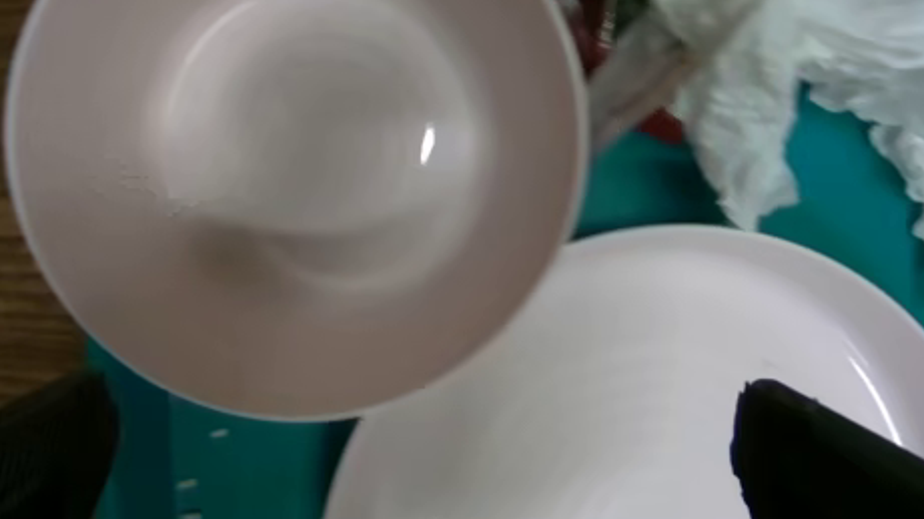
Horizontally in the image, which side of the gripper is the plate at (570, 439) on?
a. left
b. right

b

Moving the gripper left: does that take it toward the teal tray at (221, 473)?
a. No
b. Yes

b

